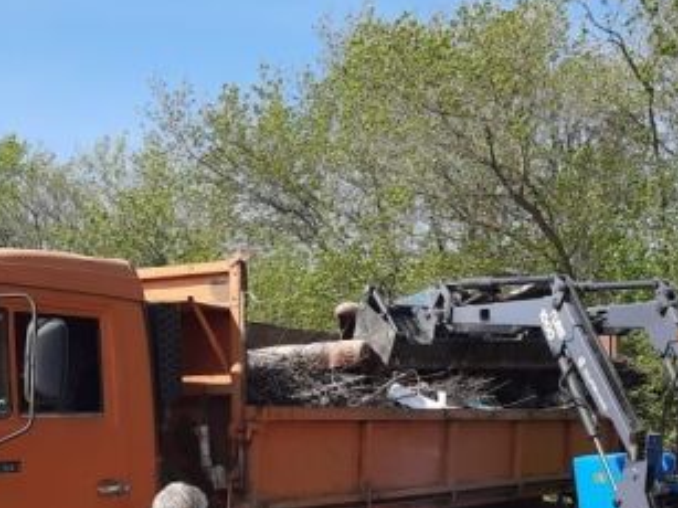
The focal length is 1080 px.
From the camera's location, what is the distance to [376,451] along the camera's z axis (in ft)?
22.1

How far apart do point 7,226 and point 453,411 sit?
24.4m

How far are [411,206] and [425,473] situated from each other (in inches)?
392

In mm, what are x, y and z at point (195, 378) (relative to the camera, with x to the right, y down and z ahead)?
(-758, 672, 5849)

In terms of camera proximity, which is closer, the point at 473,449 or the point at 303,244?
the point at 473,449

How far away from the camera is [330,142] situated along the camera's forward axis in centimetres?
2013

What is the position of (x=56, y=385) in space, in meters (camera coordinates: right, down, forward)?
(-1.24, 0.59, 4.92)

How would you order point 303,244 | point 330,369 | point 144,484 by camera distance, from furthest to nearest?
point 303,244
point 330,369
point 144,484

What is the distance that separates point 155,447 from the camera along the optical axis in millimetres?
5359

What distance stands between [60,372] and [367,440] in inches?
89.7

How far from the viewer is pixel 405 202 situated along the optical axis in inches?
648

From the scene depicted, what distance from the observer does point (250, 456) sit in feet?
18.7

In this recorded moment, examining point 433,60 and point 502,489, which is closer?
point 502,489

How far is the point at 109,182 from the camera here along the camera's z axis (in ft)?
95.5

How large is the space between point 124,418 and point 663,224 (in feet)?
36.8

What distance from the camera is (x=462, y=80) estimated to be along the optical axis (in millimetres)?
15194

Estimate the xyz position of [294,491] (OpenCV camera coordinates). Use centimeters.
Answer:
(-25, 134, 606)

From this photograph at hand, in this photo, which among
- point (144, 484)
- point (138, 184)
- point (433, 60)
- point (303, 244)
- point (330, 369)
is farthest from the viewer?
point (138, 184)

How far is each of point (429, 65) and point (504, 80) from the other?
1077mm

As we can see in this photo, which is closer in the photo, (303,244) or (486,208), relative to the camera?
(486,208)

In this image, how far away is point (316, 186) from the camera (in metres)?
21.0

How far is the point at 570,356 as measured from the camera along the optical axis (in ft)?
23.4

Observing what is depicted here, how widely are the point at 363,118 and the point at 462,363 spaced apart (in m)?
8.70
